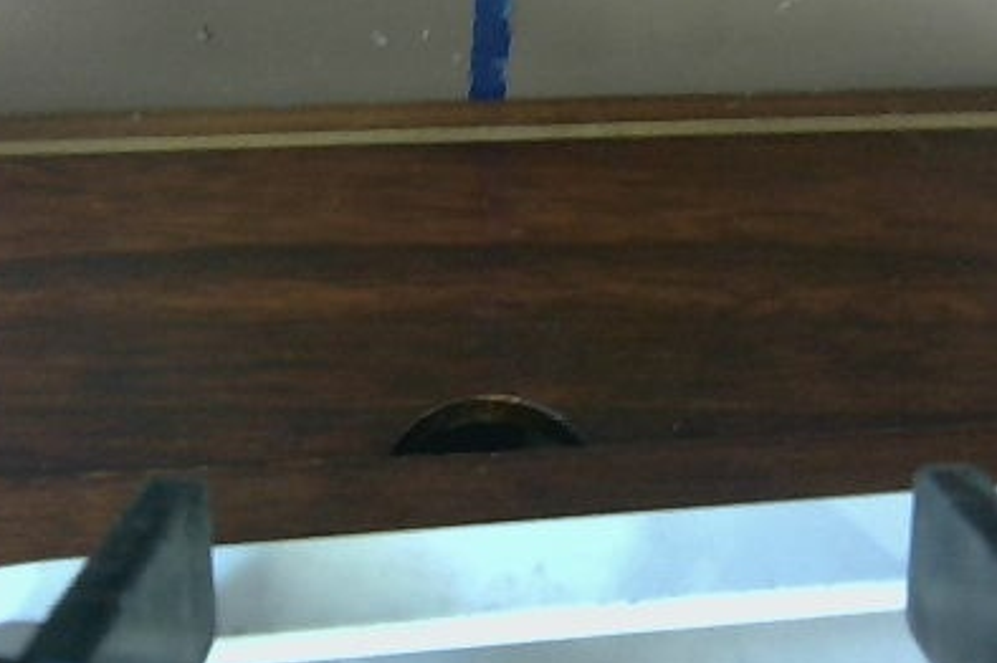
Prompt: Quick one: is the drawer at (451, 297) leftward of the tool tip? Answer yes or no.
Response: Yes.

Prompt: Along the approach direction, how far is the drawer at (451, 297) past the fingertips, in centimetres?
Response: Close to 9.5cm.

